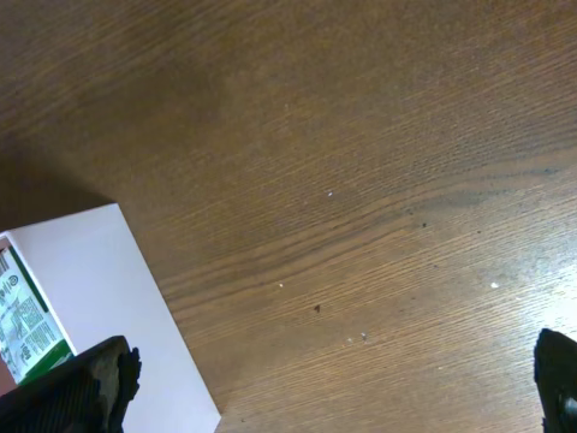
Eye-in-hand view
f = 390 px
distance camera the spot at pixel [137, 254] About 29.6 cm.
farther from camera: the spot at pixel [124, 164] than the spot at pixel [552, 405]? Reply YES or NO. YES.
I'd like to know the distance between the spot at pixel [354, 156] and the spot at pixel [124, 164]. About 16.6 cm.
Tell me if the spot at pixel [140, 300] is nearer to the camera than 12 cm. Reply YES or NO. NO.
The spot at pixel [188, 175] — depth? About 28.5 cm.
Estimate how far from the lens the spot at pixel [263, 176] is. About 27.5 cm.
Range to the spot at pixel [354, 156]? About 26.1 cm.
